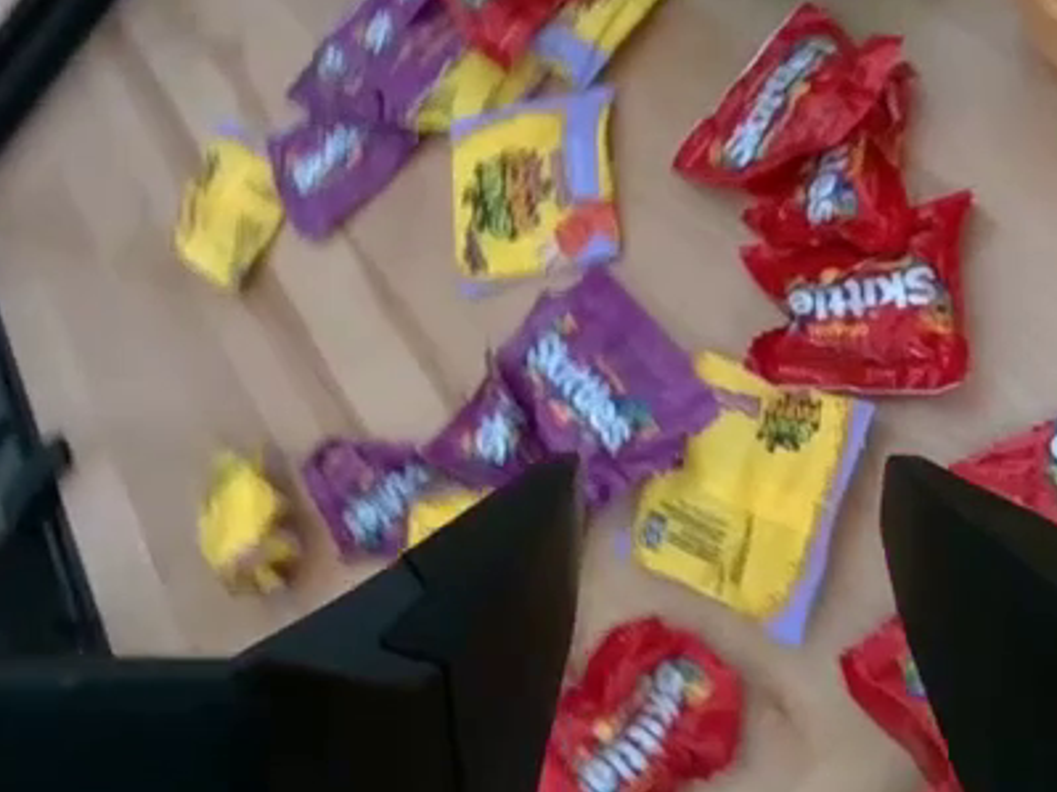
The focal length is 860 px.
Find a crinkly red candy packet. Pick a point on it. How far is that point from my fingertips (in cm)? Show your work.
Where the fingertips would meet: pixel (733, 478), depth ~ 10.9 cm
Crinkly red candy packet: pixel (872, 337), depth ~ 27.1 cm
Forward = object depth - fingertip depth = 27.1 - 10.9 = 16.2 cm
Right of the fingertips ~ 6.0 cm
Down from the fingertips ~ -1.7 cm
Straight-line distance = sqrt(forward**2 + right**2 + down**2) = sqrt(16.2**2 + 6.0**2 + (-1.7)**2) = 17.4 cm
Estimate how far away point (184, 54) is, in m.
0.532
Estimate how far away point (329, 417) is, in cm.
39.6
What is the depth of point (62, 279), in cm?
53.0
